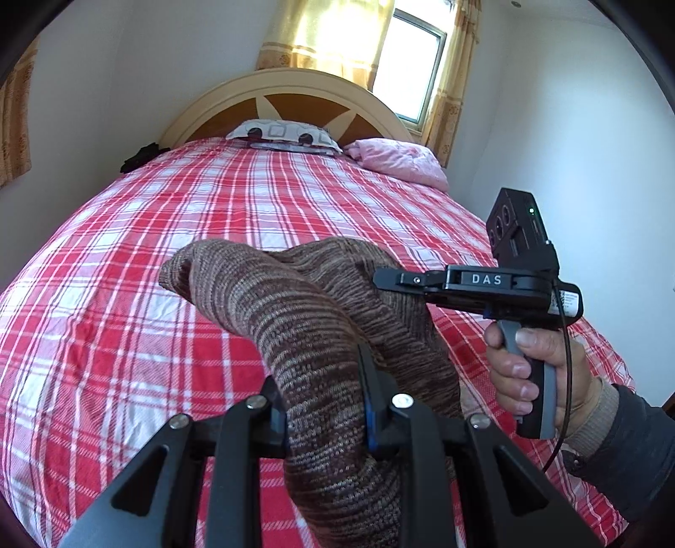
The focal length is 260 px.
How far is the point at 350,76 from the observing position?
4.296 feet

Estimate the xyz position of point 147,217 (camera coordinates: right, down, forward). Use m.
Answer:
(-0.389, -0.149, 0.436)

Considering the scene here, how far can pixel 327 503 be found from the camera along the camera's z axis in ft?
0.218

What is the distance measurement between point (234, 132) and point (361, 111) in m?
0.866

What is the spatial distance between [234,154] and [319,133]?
508 millimetres

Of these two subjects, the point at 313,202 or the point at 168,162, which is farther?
the point at 168,162

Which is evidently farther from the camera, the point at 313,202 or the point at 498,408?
the point at 313,202

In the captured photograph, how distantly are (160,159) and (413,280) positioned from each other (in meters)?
1.190

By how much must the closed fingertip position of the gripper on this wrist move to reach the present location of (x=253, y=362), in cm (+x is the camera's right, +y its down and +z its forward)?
(-7.8, 4.3, 12.1)

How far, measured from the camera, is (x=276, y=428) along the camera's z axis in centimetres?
7.3

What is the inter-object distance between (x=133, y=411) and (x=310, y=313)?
0.207m

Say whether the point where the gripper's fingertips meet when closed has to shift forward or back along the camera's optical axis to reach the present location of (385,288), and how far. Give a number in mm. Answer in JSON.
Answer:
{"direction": "forward", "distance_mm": 51}

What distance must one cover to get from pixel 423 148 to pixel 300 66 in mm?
979

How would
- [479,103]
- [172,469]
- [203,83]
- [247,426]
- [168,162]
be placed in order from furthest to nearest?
[479,103]
[203,83]
[168,162]
[247,426]
[172,469]

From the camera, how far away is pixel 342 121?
4.791 feet

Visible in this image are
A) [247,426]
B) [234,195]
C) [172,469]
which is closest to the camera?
[172,469]

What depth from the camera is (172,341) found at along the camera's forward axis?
24.1 centimetres

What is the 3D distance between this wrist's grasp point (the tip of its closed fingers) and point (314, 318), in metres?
0.032

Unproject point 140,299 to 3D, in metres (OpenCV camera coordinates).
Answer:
(-0.247, 0.017, 0.272)

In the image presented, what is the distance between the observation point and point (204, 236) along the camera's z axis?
1.382ft

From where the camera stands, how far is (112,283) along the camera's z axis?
0.900ft

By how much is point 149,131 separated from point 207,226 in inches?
62.04

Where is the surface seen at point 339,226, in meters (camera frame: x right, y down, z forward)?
(0.022, -0.131, 0.552)

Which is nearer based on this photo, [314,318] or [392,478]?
[392,478]

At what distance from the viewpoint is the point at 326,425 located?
78mm

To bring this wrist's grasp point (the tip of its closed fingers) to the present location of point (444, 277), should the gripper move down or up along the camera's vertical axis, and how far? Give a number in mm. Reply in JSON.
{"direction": "up", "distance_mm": 42}

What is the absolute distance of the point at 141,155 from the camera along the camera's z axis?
1.124 meters
